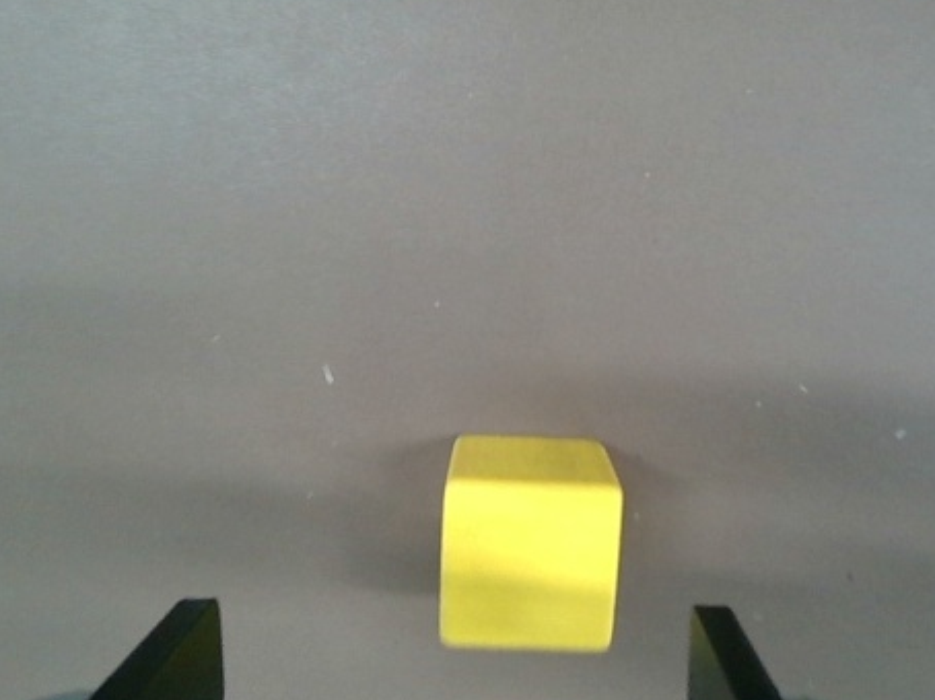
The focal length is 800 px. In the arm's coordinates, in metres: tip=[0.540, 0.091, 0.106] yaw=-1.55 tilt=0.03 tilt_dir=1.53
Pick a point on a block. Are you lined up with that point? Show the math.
Block: at (532, 505)
Where the gripper would land: (481, 526)
Gap right in the image: about 0.014 m
Gap up in the image: about 0.007 m
Image right, in the arm's axes = (cos(yaw), sin(yaw)) = (cos(-1.55), sin(-1.55)) = (0.021, -1.000)
Image up, in the arm's axes = (-sin(yaw), cos(yaw)) = (1.000, 0.021)
Move = gap right * image right + gap up * image up = 0.014 * (0.021, -1.000) + 0.007 * (1.000, 0.021) = (0.007, -0.014) m
New position = tip + move = (0.540, 0.091) + (0.007, -0.014) = (0.547, 0.077) m
Distance to move = sqrt(0.007^2 + (-0.014)^2) = 0.016 m
Lined up (within 0.02 m)? 0.016 < 0.02, so yes
